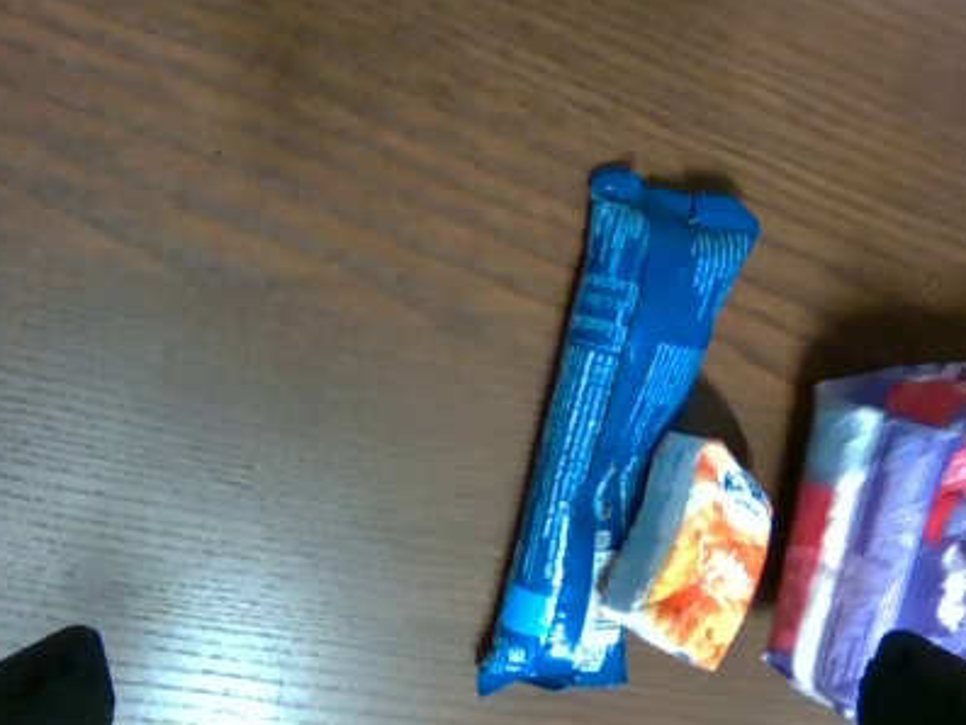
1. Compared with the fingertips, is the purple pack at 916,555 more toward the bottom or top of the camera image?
Top.
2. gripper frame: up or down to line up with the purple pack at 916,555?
Down.
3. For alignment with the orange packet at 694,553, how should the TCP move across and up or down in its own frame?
Right: 7.5 cm, then down: 9.7 cm.
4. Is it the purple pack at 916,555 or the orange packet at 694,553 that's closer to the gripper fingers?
The orange packet.
